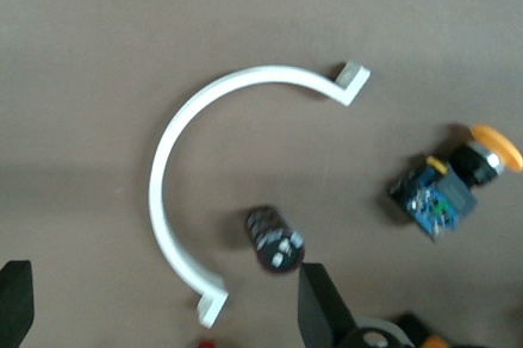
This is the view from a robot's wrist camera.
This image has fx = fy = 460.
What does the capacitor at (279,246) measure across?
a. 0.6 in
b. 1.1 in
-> b
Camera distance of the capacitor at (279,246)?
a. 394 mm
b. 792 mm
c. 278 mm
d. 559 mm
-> c
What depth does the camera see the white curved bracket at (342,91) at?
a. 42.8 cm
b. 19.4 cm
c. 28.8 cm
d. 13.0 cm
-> c
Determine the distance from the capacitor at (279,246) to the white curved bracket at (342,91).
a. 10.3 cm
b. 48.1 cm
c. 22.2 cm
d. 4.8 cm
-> a
